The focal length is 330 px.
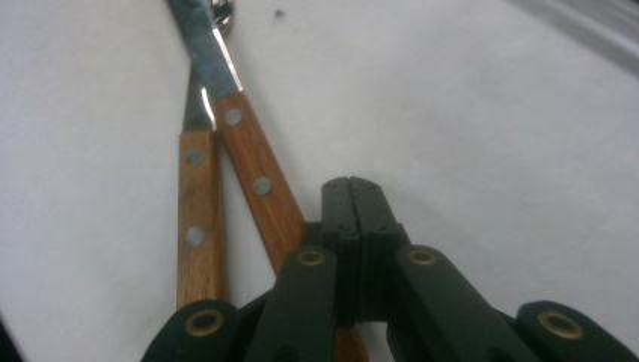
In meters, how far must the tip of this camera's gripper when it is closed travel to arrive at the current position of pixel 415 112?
0.043

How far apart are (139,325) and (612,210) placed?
0.528ft

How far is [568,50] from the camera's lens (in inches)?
4.76

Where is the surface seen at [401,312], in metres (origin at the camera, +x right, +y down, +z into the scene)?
(0.017, 0.027, 0.066)

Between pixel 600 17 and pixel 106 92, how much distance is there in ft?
0.655

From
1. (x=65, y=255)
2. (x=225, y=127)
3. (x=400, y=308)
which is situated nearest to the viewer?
(x=400, y=308)

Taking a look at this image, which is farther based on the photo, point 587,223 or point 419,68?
point 419,68

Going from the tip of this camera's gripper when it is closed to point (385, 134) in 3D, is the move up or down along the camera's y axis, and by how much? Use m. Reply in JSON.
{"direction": "up", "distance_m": 0.023}

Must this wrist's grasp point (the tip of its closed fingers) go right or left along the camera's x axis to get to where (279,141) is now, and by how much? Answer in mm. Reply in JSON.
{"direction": "left", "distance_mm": 24}

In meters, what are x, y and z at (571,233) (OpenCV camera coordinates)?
(0.081, 0.017, 0.104)

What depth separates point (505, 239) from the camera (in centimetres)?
10.6

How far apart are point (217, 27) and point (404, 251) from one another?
0.400 feet

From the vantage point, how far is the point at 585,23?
0.404ft

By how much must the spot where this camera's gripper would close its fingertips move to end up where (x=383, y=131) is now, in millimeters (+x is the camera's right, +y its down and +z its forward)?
(15, -25, 8)

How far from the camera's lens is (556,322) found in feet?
0.176

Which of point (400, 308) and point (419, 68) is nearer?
point (400, 308)

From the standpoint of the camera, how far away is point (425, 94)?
0.123 m

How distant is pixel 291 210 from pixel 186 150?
0.037 meters

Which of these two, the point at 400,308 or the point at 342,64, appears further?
the point at 342,64

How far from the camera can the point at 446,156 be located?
11.6cm

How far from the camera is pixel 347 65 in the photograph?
13.0cm

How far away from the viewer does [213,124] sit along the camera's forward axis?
10.4 centimetres

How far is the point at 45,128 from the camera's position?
0.138 m

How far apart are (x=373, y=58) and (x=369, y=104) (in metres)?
0.021

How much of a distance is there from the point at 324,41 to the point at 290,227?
8.4 cm

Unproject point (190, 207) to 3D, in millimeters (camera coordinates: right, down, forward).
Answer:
(-35, 7, 90)

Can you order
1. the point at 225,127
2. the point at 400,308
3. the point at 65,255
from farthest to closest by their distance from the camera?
the point at 65,255 > the point at 225,127 > the point at 400,308
